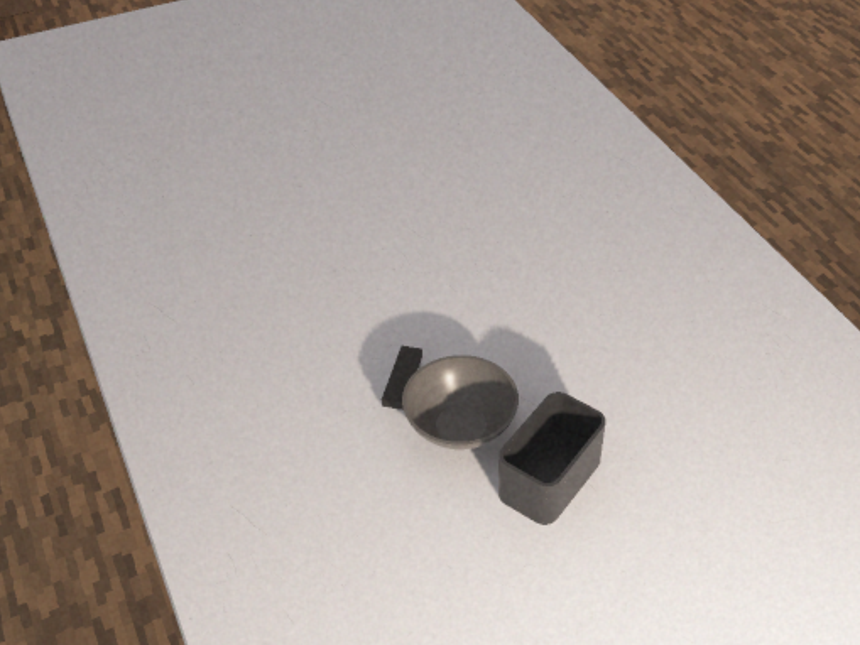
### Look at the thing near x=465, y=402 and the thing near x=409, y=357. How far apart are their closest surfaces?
1.5 centimeters.

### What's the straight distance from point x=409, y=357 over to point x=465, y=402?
6.8 centimeters.

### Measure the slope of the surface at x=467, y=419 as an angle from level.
0 degrees.

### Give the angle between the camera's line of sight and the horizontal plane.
46 degrees.

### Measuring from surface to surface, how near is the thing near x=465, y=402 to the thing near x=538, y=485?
1.5 centimeters.

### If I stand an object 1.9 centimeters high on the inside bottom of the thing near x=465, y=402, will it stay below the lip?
Yep.

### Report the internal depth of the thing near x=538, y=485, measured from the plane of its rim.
4.8 centimeters.

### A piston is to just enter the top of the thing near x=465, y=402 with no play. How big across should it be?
8.9 centimeters.

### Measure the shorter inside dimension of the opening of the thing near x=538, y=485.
4.7 centimeters.

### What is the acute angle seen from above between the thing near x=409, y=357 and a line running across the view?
76 degrees.

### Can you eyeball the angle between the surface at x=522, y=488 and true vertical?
0 degrees.

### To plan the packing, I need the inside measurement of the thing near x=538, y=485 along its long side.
8.0 centimeters.

